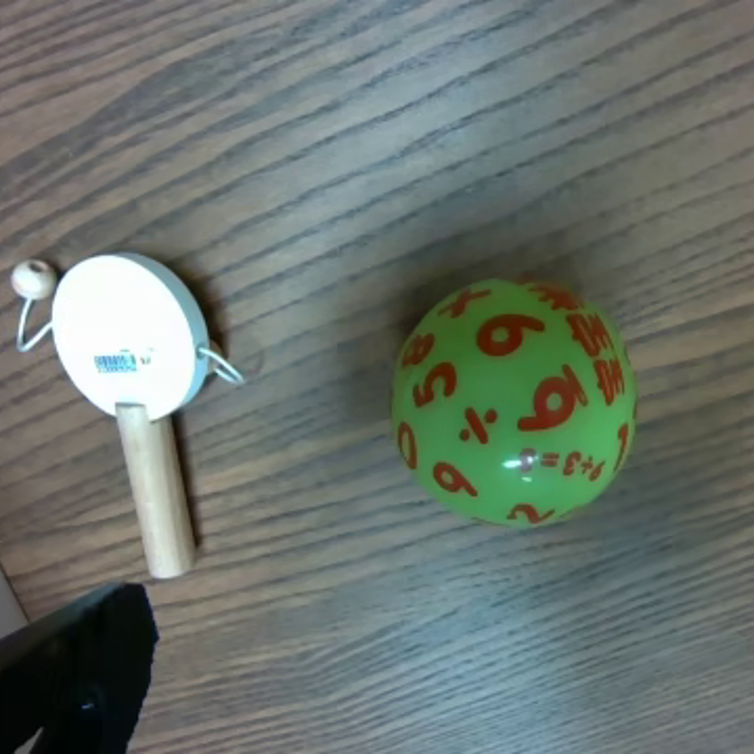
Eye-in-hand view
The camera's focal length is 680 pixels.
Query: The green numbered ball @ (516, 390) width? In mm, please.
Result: Approximately 59 millimetres.
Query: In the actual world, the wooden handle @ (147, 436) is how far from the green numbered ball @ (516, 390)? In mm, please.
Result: Approximately 122 millimetres.
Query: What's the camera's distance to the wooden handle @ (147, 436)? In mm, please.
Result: Approximately 206 millimetres.
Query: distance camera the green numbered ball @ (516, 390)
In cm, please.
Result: Approximately 15.2 centimetres.
